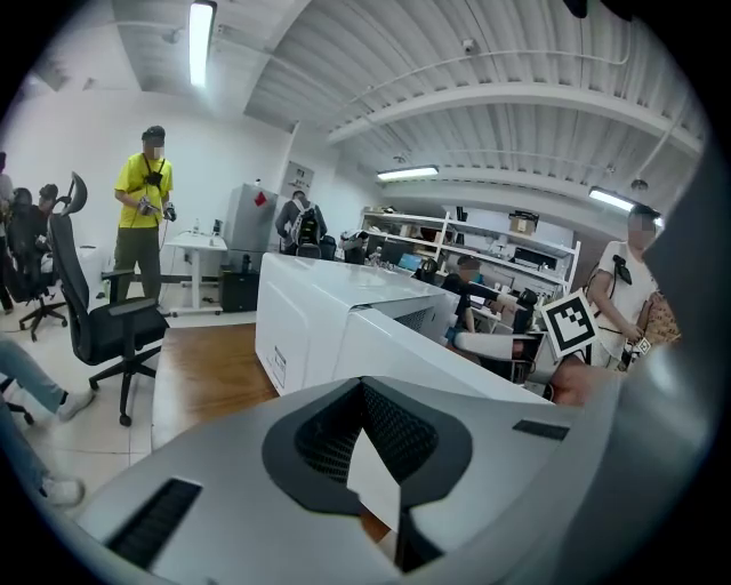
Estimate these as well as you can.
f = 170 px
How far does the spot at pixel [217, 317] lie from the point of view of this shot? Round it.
around 1.6m
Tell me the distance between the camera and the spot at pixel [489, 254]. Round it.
around 2.3m
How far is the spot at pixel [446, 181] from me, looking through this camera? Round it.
around 3.0m
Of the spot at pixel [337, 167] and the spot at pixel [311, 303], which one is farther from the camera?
the spot at pixel [337, 167]
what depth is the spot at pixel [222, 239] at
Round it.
around 1.9m
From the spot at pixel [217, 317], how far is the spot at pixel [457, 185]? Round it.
around 4.4m
